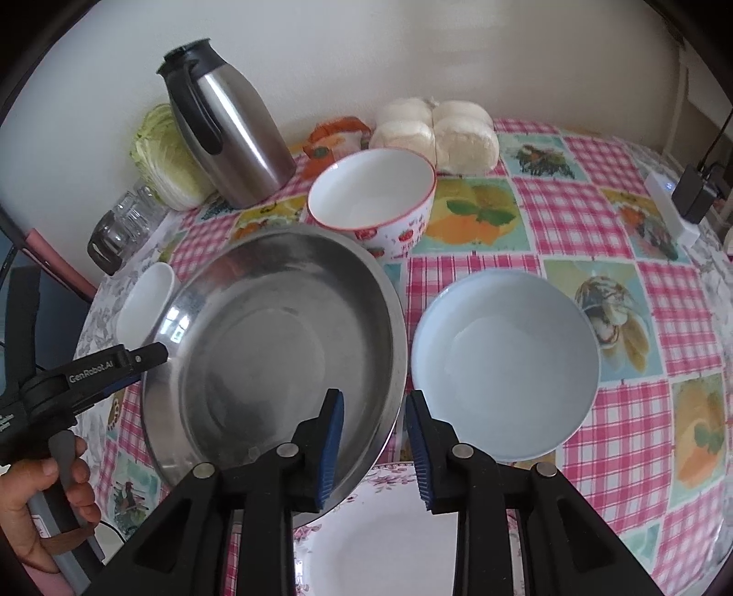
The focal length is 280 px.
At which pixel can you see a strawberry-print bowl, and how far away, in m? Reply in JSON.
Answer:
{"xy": [371, 196], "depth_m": 0.270}

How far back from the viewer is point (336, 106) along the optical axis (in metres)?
0.387

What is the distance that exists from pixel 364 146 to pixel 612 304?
35.0 cm

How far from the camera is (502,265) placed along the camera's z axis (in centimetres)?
22.6

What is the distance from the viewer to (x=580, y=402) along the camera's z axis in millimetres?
121

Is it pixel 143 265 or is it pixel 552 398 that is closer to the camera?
pixel 552 398

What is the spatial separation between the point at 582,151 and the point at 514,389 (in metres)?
0.388

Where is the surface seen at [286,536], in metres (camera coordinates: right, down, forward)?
(-0.019, 0.047, 0.047)

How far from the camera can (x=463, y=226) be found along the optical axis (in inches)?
9.93

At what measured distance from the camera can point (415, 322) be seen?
222 millimetres

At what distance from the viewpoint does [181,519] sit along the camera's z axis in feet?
0.155

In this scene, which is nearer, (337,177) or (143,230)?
(337,177)

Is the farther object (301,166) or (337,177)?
(301,166)

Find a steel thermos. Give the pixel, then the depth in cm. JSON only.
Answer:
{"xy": [233, 133], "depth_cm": 26.6}

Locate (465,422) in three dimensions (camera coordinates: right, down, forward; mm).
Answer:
(54, 58, 150)

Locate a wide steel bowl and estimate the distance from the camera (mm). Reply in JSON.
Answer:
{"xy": [257, 321], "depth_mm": 226}

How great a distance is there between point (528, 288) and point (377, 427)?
125 millimetres

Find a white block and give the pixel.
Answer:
(670, 208)

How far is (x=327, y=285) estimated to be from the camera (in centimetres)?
21.7

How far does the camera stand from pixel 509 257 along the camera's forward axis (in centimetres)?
22.7

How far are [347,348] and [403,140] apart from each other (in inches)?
8.72

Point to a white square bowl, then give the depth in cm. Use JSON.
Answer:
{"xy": [146, 302], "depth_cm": 27.8}

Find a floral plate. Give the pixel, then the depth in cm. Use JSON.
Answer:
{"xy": [390, 540], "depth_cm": 14.9}
